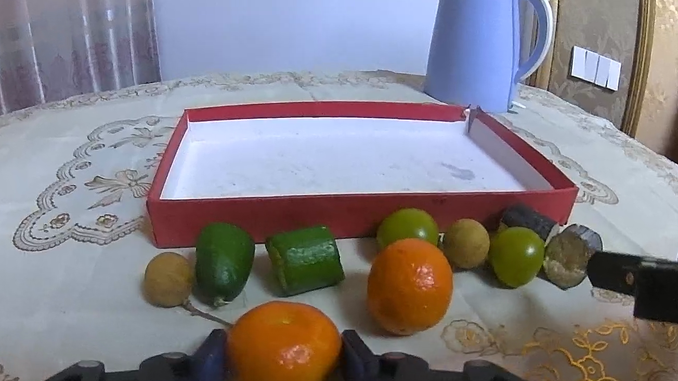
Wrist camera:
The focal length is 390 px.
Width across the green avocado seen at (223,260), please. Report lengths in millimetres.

29 millimetres

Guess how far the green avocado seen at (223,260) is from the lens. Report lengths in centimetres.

18.8 centimetres

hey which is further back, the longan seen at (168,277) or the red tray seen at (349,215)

the red tray

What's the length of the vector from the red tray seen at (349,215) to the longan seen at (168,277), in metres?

0.109 metres

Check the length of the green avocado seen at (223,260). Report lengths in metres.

0.042 metres

